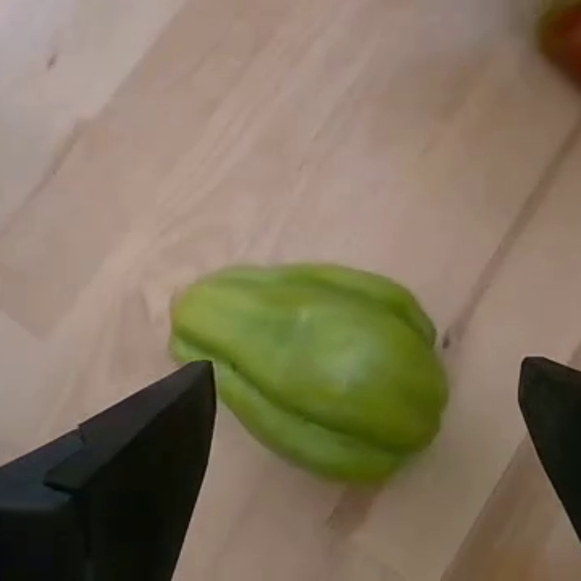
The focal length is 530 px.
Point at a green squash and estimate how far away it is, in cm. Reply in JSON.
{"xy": [315, 370], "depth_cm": 16.4}
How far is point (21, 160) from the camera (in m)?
0.24
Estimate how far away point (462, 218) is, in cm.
22.4
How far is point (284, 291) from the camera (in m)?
0.18
